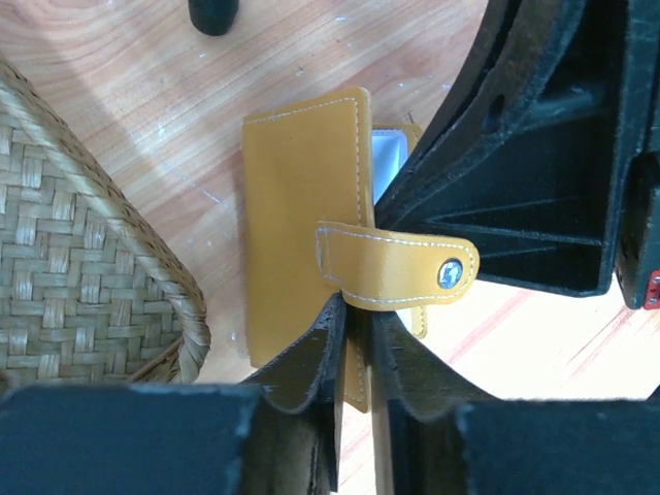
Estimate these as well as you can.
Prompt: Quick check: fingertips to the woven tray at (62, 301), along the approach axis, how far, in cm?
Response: 1.0 cm.

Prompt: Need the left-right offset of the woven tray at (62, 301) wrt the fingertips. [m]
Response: Left by 0.113 m.

